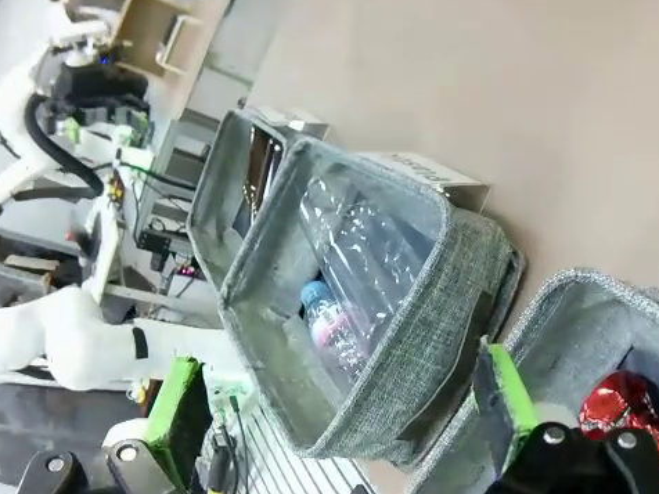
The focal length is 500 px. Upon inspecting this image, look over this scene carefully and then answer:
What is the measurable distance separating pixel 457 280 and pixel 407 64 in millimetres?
316

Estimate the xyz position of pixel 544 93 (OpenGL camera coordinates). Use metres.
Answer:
(0.181, 0.127, -0.382)

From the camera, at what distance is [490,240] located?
34.9cm

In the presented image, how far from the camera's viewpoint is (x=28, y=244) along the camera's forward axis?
498.7cm

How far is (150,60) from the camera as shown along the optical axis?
230.2 centimetres

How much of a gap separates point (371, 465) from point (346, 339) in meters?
0.12

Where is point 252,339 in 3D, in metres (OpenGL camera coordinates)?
(-0.081, -0.099, -0.525)

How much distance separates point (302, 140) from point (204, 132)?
2.38 meters

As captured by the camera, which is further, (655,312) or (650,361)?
(650,361)

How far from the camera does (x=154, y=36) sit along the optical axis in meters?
2.29

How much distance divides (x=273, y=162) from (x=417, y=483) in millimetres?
489

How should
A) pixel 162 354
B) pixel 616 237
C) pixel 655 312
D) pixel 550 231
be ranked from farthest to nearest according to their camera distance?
1. pixel 162 354
2. pixel 550 231
3. pixel 616 237
4. pixel 655 312

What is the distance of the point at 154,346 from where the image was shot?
873 mm

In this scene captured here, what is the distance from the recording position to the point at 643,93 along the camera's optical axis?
0.30 m

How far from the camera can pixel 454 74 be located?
48.0 cm

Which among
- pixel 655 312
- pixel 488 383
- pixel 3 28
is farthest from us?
pixel 3 28

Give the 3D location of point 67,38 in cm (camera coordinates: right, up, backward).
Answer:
(-37.4, 29.4, -60.6)

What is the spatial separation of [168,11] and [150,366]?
2070 mm

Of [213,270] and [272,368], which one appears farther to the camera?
[213,270]

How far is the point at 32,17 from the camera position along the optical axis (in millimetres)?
4096

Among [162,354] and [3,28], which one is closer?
[162,354]

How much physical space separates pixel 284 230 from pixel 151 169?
1746 millimetres

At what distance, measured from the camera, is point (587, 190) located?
0.33 meters
